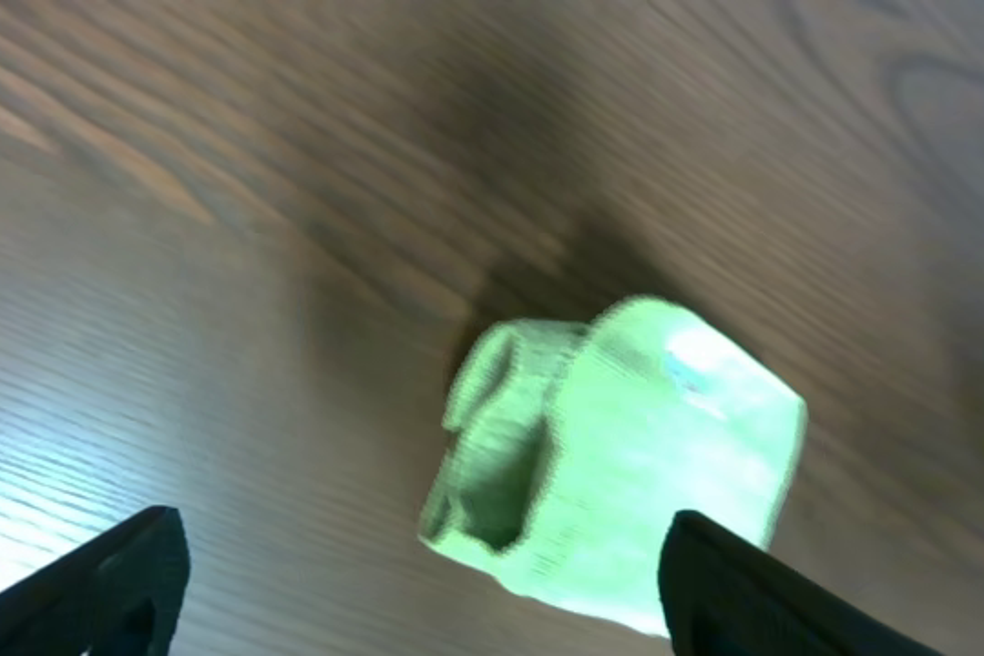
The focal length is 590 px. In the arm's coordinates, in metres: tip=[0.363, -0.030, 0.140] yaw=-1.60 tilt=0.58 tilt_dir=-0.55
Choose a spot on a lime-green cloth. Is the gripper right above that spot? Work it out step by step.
Lime-green cloth: pixel (622, 420)
Spot straight below the gripper: (297, 425)
Gap right in the image ≈ 0.119 m
Gap up in the image ≈ 0.005 m
Image right, in the arm's axes = (cos(yaw), sin(yaw)) = (cos(-1.60), sin(-1.60)) = (-0.029, -1.000)
Image up, in the arm's axes = (-sin(yaw), cos(yaw)) = (1.000, -0.029)
Move = gap right × image right + gap up × image up = 0.119 × (-0.029, -1.000) + 0.005 × (1.000, -0.029) = (0.002, -0.119) m
Target = tip + move = (0.363, -0.030) + (0.002, -0.119) = (0.365, -0.149) m
Length of the move = √(0.002² + (-0.119)²) = 0.119 m
Lined up (within 0.02 m)? 0.119 ≥ 0.02, so no
